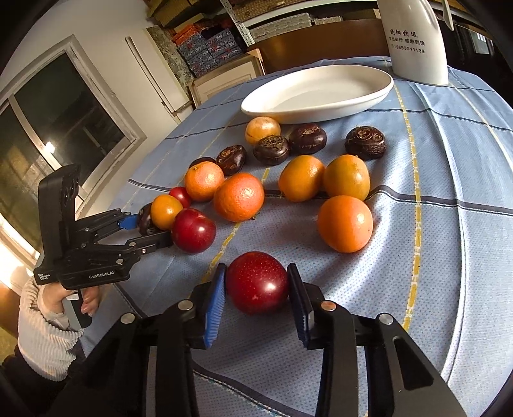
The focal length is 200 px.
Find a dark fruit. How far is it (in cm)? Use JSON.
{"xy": [257, 283], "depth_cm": 9.6}
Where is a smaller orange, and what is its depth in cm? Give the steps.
Position in the image: (204, 178)
Endpoints: (191, 197), (214, 163)
Size in the image = √((214 - 191)² + (197 - 163)²) = 41 px
True size ≈ 4.5 cm
Depth = focal length × true size / size in the image = 200 × 4.5 / 41 = 22.0 cm
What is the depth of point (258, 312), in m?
0.097
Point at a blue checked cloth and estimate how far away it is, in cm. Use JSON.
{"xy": [423, 194], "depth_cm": 11.7}
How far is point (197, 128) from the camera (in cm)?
44.1
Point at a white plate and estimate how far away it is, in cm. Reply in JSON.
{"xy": [332, 91], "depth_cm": 27.4}
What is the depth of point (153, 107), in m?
1.138
